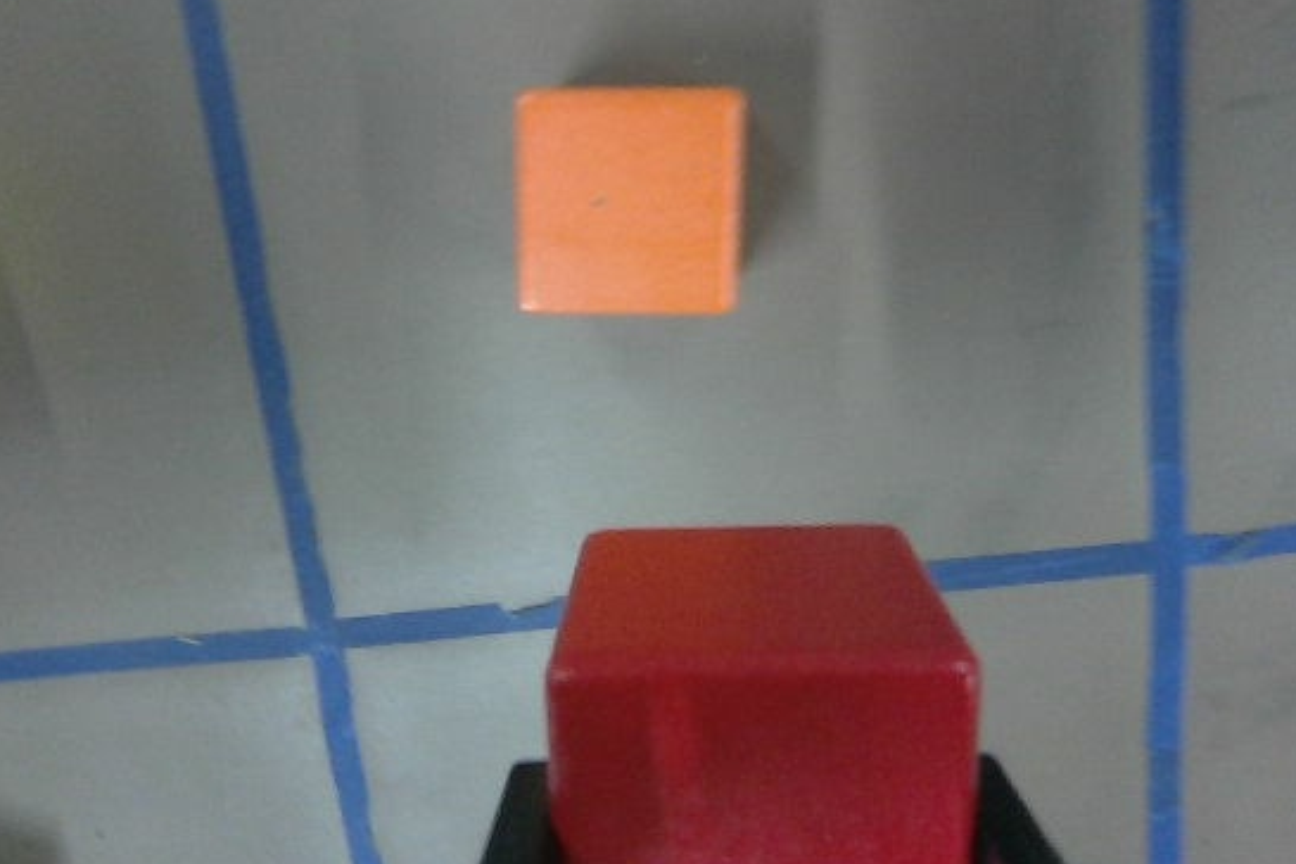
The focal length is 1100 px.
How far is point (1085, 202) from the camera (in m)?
0.285
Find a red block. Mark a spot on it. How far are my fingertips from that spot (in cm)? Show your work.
Where the fingertips would meet: pixel (750, 815), depth ≈ 16.0 cm
Red block: pixel (763, 689), depth ≈ 13.2 cm
Ahead = object depth - fingertip depth = 13.2 - 16.0 = -2.8 cm
Right of the fingertips ≈ -0.1 cm
Down from the fingertips ≈ -2.5 cm
Total distance = √(ahead² + right² + down²) = √((-2.8)² + (-0.1)² + (-2.5)²) = 3.8 cm
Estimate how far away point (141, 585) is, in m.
0.328
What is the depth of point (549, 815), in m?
0.139
